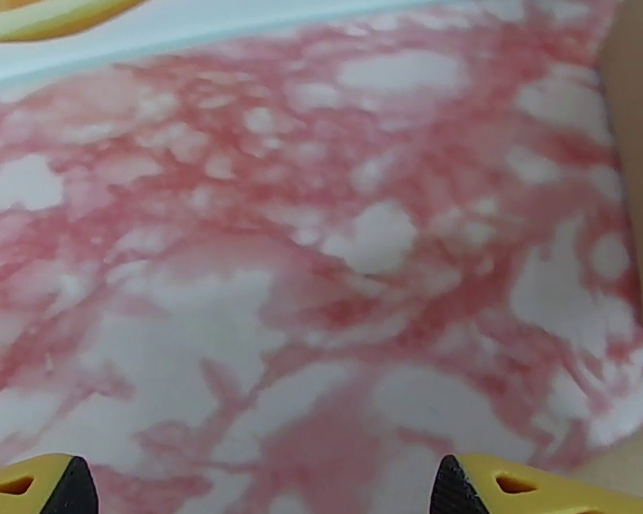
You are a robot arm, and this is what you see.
Measured from the camera, the surface at (391, 344) is 30.3 cm away.
The scene depth at the surface at (319, 231) is 33.4 cm.
Comparing the surface at (443, 364) with the surface at (58, 1), the object at greater depth is the surface at (58, 1).
The photo places the surface at (637, 424) at a depth of 28.9 cm.
In camera coordinates, the surface at (594, 257) has a depth of 34.2 cm.
The camera sees the surface at (281, 249) at a depth of 32.5 cm.
The distance of the surface at (58, 1) from the surface at (391, 344) is about 28.7 cm.
